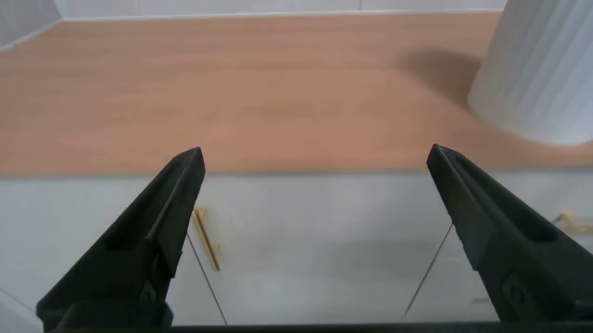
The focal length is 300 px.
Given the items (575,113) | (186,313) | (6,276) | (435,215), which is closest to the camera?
(575,113)

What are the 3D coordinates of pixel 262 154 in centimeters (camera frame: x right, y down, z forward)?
(-3.5, -1.6, 33.1)

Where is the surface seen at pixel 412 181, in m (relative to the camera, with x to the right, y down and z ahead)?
(0.142, 0.015, 0.354)

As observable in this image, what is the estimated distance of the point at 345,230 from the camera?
43.0cm

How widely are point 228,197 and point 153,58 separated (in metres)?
0.359

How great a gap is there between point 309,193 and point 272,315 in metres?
0.455

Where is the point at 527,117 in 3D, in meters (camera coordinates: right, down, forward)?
(0.262, -0.059, 0.326)

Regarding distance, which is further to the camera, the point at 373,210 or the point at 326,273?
the point at 326,273

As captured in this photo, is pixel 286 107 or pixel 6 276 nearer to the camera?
pixel 286 107

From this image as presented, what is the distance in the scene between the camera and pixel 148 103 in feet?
1.395

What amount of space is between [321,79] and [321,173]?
0.689 feet

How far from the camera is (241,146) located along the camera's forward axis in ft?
1.124

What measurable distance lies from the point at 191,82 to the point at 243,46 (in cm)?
17.2

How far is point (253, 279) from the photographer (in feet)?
1.782

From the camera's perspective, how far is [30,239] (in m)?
0.426

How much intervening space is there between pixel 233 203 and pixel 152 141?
124 mm

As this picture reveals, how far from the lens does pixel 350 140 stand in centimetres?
34.8

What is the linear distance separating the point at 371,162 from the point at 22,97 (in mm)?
529

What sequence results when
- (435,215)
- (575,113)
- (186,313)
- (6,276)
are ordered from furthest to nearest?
(186,313) > (6,276) > (435,215) > (575,113)

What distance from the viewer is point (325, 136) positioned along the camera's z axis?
0.355 m

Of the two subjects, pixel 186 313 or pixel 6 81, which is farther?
pixel 186 313

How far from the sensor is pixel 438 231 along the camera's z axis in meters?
0.442

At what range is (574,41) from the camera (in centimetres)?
27.1
